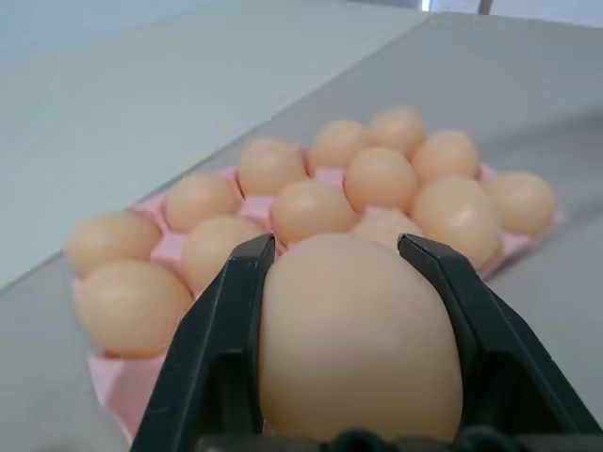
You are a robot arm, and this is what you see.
Can you measure the point at (x=462, y=368) to the point at (x=52, y=410)?
A) 242 millimetres
B) 163 millimetres
Answer: B)
In three-dimensional space, how far apart are the point at (x=355, y=216) and the point at (x=404, y=57)?
A) 161 millimetres
B) 353 millimetres
C) 73 millimetres
D) 777 millimetres
Answer: B)
How far back is the point at (x=404, y=57) relative to the point at (x=175, y=207), as seen by the camera?
A) 513 millimetres
B) 275 millimetres
Answer: B)
